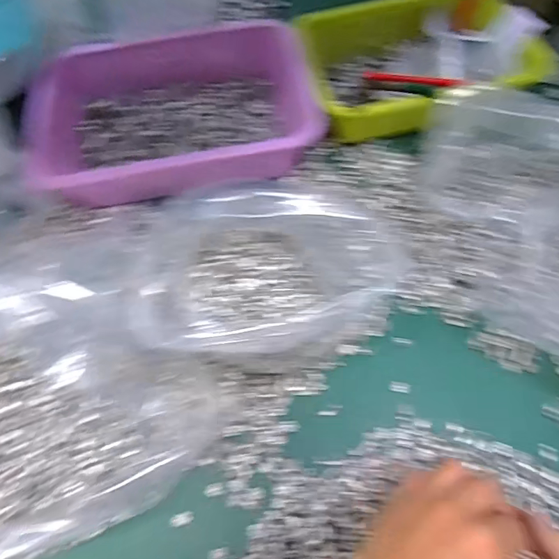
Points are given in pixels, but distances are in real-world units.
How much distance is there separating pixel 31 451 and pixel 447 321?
0.367 metres

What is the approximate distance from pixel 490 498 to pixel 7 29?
25.42 inches

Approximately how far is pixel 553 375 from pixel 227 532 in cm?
30.8

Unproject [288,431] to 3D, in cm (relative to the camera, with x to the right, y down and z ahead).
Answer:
(0.7, 12.9, 39.0)

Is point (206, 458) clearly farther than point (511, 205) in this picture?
No

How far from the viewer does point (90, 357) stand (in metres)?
0.372

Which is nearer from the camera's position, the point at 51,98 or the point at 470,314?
the point at 470,314

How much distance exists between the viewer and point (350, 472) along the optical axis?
1.212ft

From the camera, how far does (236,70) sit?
0.604 meters

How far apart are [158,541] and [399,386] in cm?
23.3

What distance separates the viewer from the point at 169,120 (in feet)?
1.831

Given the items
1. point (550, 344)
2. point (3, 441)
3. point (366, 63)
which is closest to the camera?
point (3, 441)

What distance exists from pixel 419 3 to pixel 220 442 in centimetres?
56.2

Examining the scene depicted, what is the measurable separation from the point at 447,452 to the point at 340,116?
36.1 cm

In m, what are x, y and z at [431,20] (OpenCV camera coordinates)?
(0.202, -0.343, 0.608)

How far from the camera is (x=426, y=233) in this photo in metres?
0.457

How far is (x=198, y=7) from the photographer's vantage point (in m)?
0.650

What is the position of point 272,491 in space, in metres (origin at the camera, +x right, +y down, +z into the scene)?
(-0.006, 0.169, 0.367)

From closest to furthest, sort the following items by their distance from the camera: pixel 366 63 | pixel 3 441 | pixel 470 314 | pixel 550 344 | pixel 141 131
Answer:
pixel 3 441 → pixel 550 344 → pixel 470 314 → pixel 141 131 → pixel 366 63

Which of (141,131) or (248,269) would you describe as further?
(141,131)

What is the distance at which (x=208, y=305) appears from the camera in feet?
1.189

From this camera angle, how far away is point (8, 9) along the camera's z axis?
0.516 meters

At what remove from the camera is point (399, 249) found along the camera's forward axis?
1.519 ft
